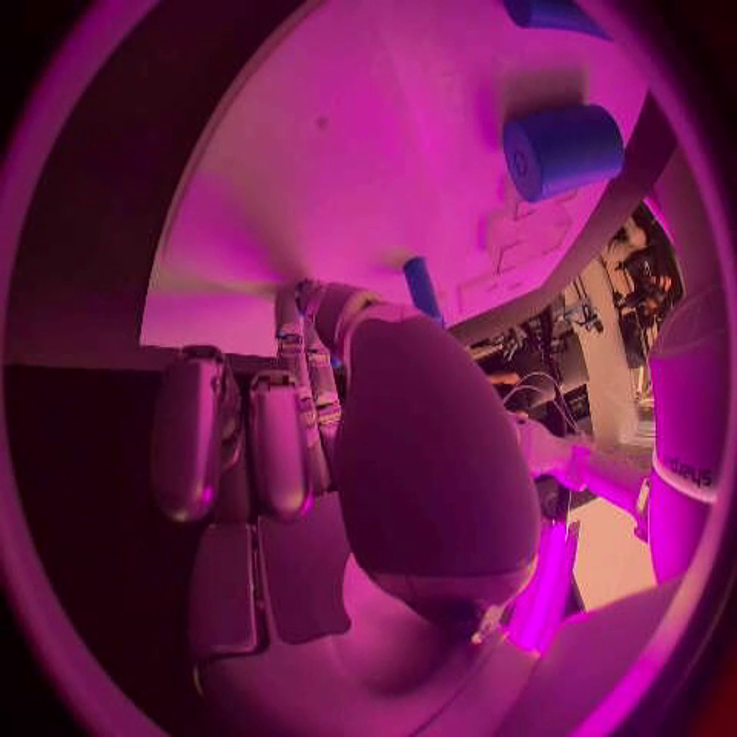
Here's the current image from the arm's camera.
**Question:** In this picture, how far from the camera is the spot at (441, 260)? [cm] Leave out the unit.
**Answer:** 15.3

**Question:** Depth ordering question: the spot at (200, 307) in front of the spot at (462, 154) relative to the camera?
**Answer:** no

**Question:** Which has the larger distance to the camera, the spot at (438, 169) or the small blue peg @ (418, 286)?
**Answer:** small blue peg @ (418, 286)

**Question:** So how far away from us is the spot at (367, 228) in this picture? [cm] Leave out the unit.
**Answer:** 10.6

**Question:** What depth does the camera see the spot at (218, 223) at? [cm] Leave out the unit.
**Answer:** 6.9

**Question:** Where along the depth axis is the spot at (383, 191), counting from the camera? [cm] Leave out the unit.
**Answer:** 8.6

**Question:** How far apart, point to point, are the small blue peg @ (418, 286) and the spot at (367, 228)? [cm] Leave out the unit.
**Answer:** 4.2

